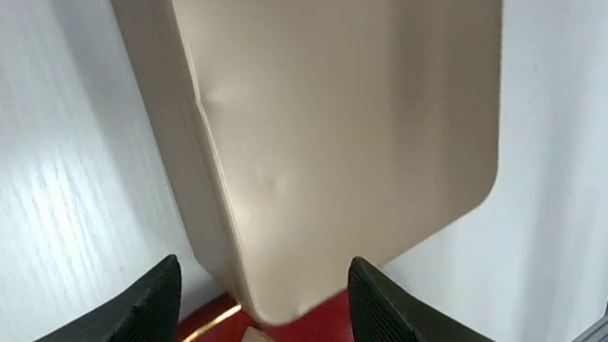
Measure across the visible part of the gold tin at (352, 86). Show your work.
True span ≈ 19.3 cm
Edge pixels: (158, 147), (499, 40)
Span in pixels = √((499 - 158)² + (147 - 40)²) = 357 px
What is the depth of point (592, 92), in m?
0.467
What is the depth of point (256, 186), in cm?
21.7
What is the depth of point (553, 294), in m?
0.571
